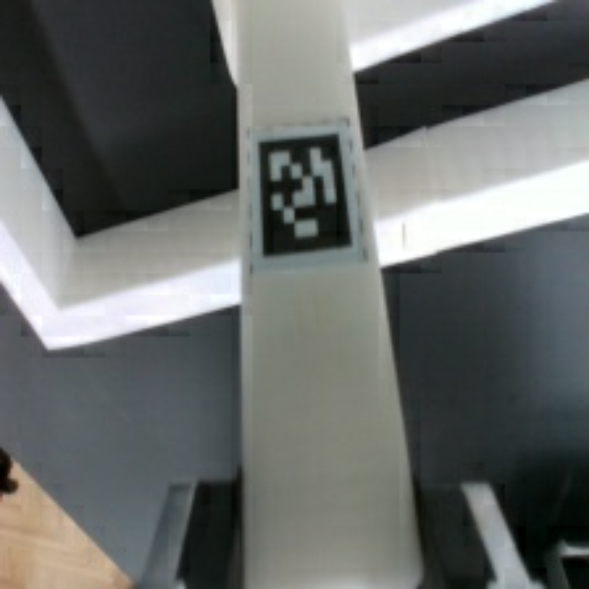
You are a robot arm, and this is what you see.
The estimated depth of the spot at (569, 527) from the camera is 451mm.
In this image, the depth of the spot at (529, 337) is roughly 296mm.
Looking at the spot at (161, 227) and the spot at (477, 343), the camera sits closer to the spot at (161, 227).
As for the spot at (487, 264) and the spot at (448, 348), the farther away is the spot at (448, 348).
The real-world distance between the spot at (161, 227) and the spot at (477, 343) is approximately 219mm.
